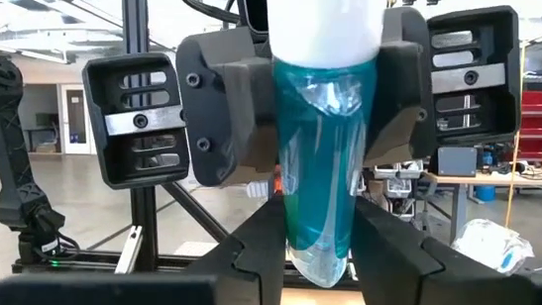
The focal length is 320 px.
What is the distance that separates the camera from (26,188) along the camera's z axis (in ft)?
2.095

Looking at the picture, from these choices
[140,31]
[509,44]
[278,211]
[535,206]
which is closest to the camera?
[278,211]

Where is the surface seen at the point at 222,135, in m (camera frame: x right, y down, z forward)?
(-0.018, -0.007, 0.123)

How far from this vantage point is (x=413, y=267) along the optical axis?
0.060m

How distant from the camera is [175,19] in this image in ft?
12.766

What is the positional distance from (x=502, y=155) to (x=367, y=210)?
266.1cm

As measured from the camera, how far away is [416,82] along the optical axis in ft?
0.203

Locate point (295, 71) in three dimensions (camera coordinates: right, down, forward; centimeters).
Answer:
(0.5, -1.6, 6.5)

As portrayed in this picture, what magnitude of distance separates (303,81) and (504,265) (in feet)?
1.331

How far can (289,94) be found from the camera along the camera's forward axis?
2.64 inches

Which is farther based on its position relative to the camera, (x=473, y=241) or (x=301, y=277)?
(x=301, y=277)

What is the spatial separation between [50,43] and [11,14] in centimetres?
48.8

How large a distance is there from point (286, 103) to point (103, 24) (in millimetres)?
5184

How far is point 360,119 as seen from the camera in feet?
0.224

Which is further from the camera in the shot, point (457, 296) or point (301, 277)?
point (301, 277)

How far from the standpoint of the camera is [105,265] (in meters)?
0.654

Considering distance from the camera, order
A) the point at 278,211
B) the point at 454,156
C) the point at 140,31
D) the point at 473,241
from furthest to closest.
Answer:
the point at 454,156, the point at 140,31, the point at 473,241, the point at 278,211

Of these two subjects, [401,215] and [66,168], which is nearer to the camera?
[401,215]

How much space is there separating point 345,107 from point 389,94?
11 millimetres

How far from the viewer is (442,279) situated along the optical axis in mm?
54

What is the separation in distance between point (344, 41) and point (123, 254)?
62.5 centimetres

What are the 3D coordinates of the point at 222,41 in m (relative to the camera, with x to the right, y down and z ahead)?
(-0.018, -0.041, 0.120)

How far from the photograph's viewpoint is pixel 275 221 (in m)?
0.085
